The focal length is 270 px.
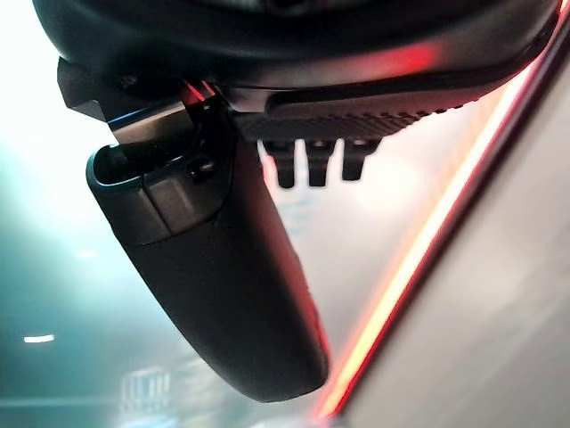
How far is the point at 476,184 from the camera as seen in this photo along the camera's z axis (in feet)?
2.04

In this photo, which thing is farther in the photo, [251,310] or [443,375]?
[443,375]

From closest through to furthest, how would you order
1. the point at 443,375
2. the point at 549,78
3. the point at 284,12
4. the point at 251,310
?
the point at 284,12 < the point at 251,310 < the point at 549,78 < the point at 443,375

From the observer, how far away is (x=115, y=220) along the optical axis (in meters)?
0.05

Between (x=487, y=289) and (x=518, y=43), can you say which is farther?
(x=487, y=289)

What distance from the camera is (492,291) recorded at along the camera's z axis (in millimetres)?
591

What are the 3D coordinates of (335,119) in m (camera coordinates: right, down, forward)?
(0.012, -0.025, 0.063)

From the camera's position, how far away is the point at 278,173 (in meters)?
0.16

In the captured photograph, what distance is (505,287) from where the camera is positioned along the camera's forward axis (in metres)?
0.57

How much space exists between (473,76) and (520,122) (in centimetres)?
67.6

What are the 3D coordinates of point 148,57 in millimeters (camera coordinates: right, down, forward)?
(-23, -29, 46)

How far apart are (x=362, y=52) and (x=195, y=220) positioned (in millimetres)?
43

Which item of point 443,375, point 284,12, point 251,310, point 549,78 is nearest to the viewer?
point 284,12

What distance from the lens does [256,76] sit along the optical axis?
1.92 inches

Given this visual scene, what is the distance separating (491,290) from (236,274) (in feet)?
2.38

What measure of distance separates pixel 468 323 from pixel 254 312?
2.503 feet

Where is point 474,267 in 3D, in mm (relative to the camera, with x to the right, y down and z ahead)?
(448, 103, 628)

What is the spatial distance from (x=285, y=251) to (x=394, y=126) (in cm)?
4.3

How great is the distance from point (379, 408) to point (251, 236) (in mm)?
1147

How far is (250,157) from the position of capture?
0.07m

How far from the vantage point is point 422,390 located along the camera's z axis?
77.0cm

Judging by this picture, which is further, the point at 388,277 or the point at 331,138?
the point at 388,277

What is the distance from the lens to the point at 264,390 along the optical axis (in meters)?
0.08
